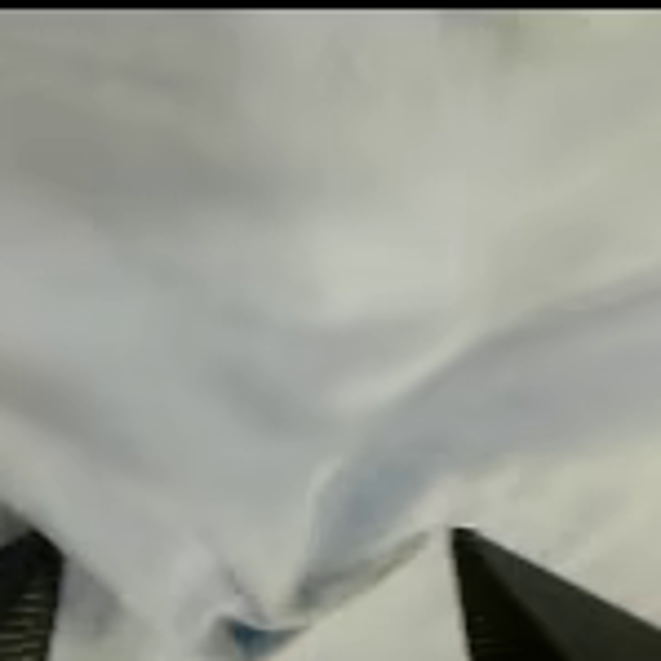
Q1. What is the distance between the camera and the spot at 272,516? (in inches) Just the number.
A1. 8.4

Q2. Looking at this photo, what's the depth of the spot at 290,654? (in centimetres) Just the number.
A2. 24.0

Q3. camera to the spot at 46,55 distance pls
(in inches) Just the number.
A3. 5.7

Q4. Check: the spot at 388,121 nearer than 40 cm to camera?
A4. Yes

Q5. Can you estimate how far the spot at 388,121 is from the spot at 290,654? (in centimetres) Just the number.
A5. 12.8

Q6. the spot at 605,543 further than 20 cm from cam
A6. Yes

